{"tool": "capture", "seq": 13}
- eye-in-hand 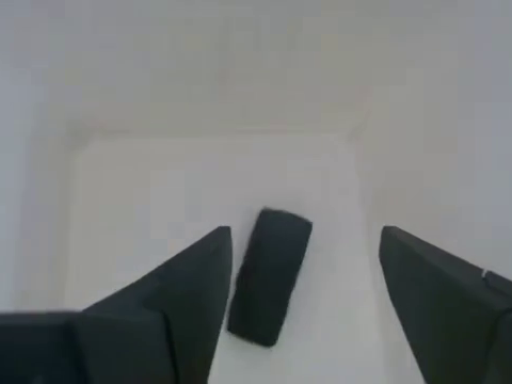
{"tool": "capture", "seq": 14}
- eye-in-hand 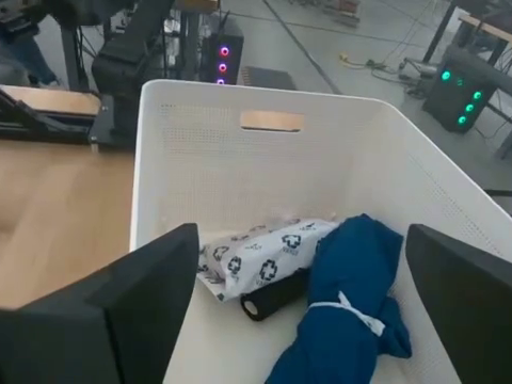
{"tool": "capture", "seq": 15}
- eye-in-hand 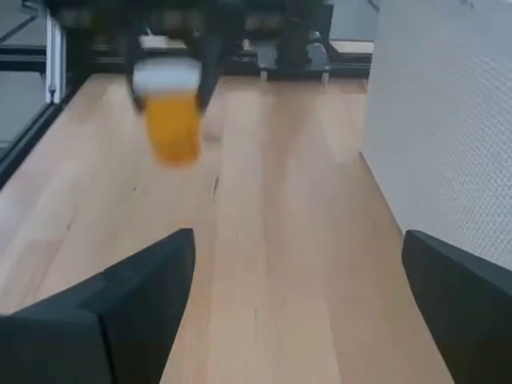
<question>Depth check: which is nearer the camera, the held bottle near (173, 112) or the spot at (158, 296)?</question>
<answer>spot at (158, 296)</answer>
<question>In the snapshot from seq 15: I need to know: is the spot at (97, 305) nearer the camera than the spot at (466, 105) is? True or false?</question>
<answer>True</answer>
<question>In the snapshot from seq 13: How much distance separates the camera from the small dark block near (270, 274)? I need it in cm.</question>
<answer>26.5</answer>
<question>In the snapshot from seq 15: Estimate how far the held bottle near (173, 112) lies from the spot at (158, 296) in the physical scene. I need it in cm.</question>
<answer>18.1</answer>
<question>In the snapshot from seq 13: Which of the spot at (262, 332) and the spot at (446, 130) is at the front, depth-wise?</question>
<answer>spot at (446, 130)</answer>
